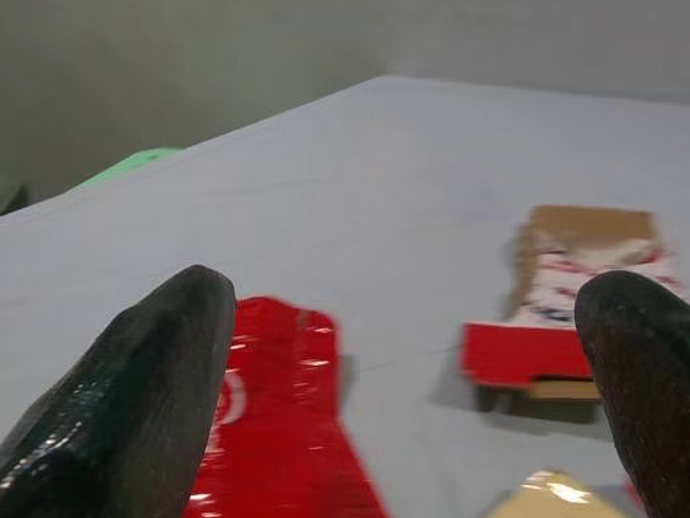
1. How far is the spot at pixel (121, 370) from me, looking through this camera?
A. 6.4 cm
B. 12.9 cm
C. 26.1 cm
A
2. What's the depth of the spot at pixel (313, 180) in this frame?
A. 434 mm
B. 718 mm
A
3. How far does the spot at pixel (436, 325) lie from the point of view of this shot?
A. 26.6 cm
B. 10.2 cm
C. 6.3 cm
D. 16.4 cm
A
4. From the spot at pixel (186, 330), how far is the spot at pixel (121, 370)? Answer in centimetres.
1.3 cm
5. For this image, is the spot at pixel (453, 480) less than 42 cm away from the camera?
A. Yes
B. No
A
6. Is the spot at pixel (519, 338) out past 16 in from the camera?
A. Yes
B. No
B
